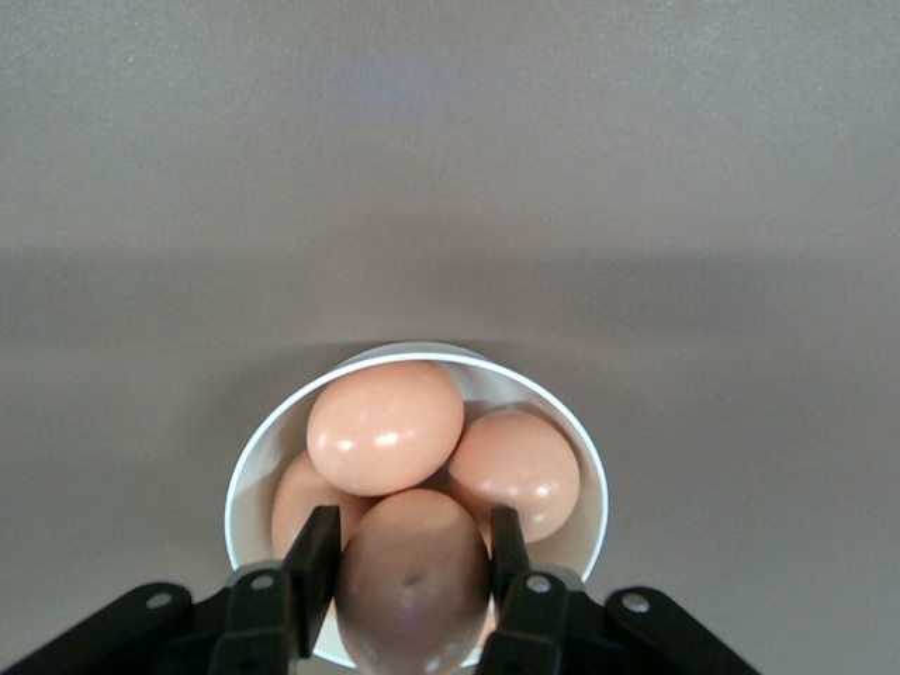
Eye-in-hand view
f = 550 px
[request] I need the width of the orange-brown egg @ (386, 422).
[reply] 4.8 cm
